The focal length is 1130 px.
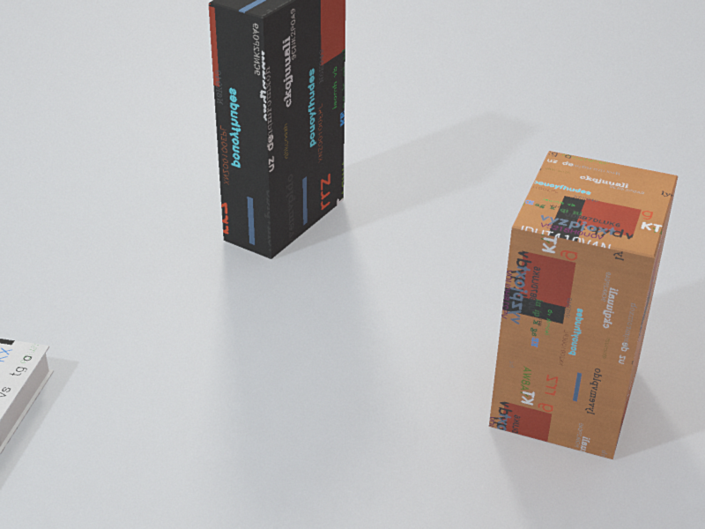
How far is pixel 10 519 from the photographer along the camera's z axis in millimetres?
523

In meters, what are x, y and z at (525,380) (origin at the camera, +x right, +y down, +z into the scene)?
(0.085, 0.057, 0.550)

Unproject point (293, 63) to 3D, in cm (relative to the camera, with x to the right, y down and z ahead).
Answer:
(-3.3, -11.4, 64.2)

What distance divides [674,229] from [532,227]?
0.258m

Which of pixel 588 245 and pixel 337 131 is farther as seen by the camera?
pixel 337 131

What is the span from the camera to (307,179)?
69.8 centimetres

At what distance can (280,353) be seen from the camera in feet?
2.041

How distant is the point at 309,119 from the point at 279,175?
0.130ft

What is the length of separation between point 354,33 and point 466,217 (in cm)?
29.5

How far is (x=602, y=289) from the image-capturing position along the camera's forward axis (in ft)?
1.658

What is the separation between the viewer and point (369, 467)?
21.75 inches

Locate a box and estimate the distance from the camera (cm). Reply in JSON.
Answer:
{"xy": [278, 116], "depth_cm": 64.6}

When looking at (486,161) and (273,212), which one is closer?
(273,212)

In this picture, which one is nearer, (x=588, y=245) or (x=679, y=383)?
(x=588, y=245)

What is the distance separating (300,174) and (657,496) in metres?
0.286

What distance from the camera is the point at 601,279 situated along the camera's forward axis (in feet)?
1.649

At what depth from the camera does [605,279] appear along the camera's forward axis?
0.502 meters

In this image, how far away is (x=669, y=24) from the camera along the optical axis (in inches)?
39.04
